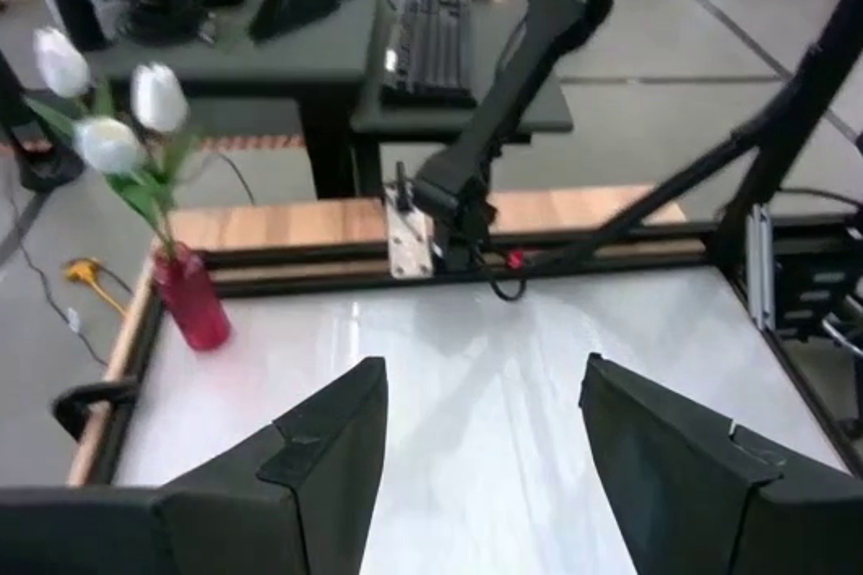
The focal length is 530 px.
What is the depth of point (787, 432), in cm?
55.0
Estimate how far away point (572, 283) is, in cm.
68.4
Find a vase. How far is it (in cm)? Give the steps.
Position in the image: (181, 276)
Endpoints: (166, 308), (213, 287)
Size in the image = √((213 - 166)² + (308 - 287)²) = 51 px
Real size ≈ 5.1 cm
Distance = focal length · real size / size in the image = 530 · 5.1 / 51 = 53.0 cm
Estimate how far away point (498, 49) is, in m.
0.991
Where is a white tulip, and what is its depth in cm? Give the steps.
Position in the image: (160, 101)
Endpoints: (160, 64), (160, 132)
Size in the image = 132 - 64 = 68 px
Real size ≈ 4.6 cm
Distance = focal length · real size / size in the image = 530 · 4.6 / 68 = 35.9 cm
